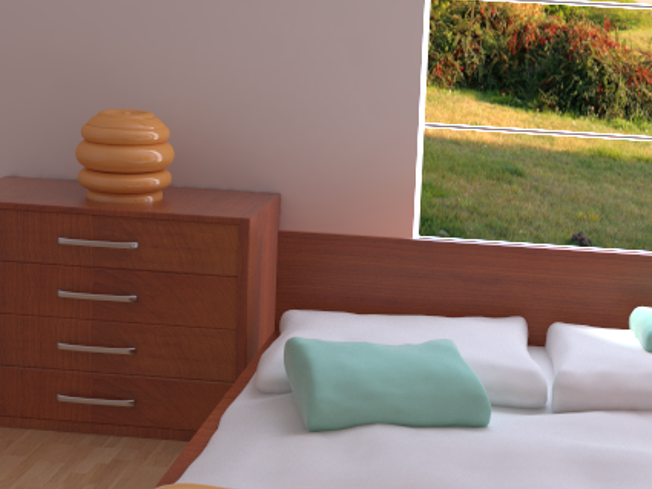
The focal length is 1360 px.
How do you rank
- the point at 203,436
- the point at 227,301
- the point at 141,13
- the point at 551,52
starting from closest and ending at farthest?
the point at 203,436, the point at 227,301, the point at 141,13, the point at 551,52

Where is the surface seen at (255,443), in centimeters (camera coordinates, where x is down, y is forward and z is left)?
(40, 278, 14)

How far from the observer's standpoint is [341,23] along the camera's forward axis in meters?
3.83

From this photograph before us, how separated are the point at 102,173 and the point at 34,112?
463 mm

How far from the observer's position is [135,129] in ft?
12.0

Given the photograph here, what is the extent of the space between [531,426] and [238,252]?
100cm

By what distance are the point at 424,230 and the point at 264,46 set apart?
2246 millimetres

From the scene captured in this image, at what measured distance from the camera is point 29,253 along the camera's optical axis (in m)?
3.68

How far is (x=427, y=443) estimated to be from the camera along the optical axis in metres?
2.80

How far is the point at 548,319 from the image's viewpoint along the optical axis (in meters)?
3.65

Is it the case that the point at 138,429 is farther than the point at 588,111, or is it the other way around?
the point at 588,111

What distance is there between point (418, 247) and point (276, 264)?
0.39m

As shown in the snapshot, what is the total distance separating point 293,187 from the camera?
3.95 m

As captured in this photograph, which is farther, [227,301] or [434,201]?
[434,201]

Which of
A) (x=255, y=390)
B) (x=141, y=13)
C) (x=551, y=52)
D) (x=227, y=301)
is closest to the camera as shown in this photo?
(x=255, y=390)

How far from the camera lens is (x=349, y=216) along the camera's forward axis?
3938 millimetres

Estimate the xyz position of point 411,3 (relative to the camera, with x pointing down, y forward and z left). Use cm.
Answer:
(-68, 379, -24)

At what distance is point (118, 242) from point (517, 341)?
1.07 m

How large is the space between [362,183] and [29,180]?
967 millimetres

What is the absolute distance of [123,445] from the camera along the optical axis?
12.0 ft

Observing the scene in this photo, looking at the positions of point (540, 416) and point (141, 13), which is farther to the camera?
point (141, 13)

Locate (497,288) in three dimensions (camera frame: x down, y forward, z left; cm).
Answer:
(12, 365, -46)

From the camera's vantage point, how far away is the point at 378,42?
3826 millimetres
